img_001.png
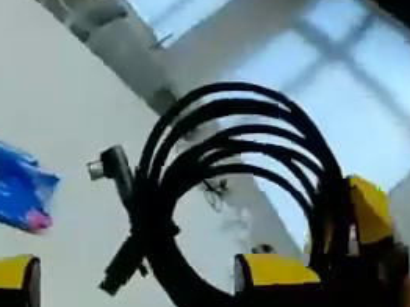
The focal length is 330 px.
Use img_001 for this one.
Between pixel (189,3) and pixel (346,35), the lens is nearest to pixel (346,35).
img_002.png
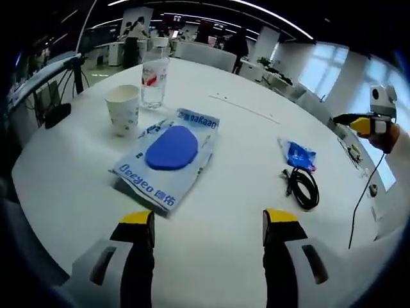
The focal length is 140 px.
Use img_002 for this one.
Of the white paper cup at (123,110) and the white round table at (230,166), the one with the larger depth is the white round table.
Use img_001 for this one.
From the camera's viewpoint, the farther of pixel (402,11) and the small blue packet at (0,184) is pixel (402,11).
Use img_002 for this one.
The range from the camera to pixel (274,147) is 1ft.
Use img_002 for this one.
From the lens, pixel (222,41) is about 8ft away.
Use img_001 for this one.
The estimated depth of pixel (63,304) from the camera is 1ft.
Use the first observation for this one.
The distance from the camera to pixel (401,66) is 7ft.
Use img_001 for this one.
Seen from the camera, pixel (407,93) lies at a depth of 7ft.
